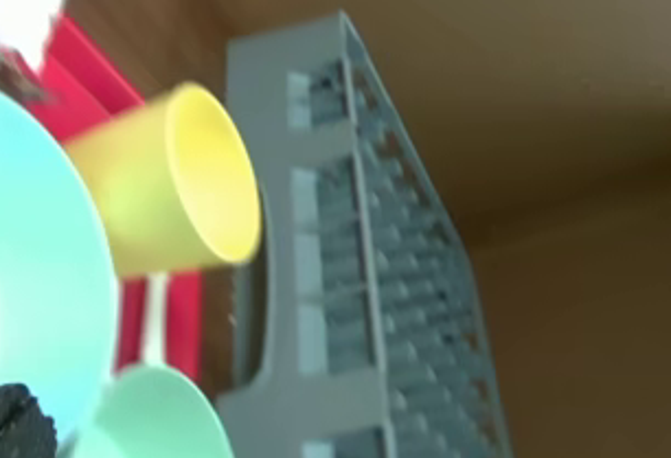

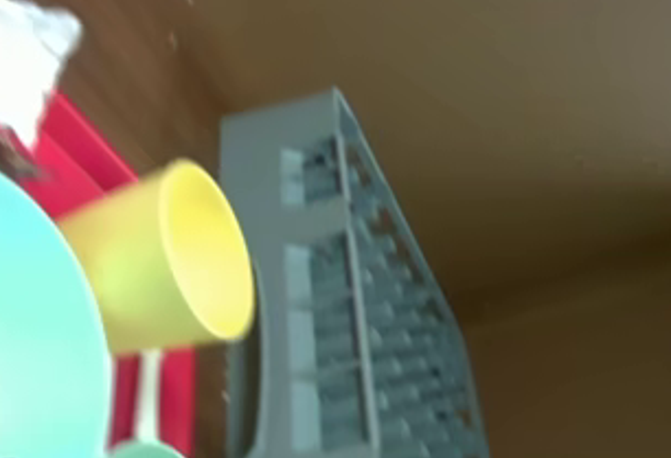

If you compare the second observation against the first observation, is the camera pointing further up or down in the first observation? down
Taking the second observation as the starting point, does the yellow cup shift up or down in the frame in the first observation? up
